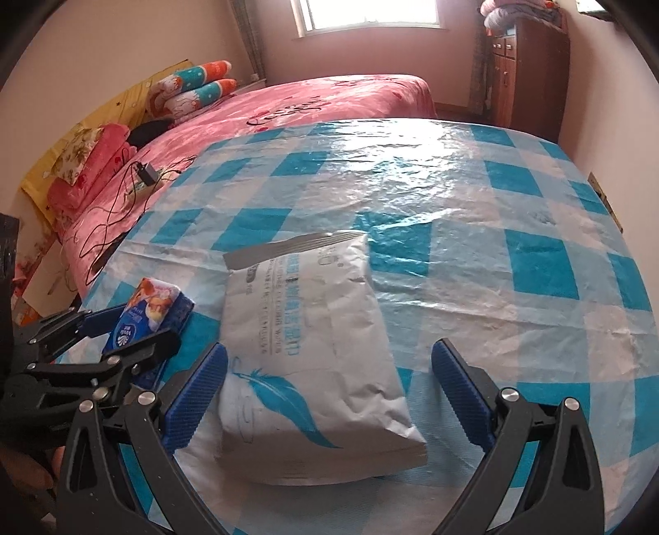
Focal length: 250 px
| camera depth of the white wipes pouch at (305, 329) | 0.111m |
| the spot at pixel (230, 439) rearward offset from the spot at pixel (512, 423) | 0.035m |
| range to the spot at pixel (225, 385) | 0.100m |
